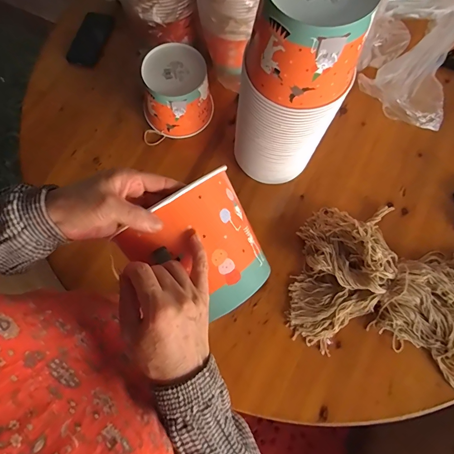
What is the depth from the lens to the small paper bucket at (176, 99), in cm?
75.0
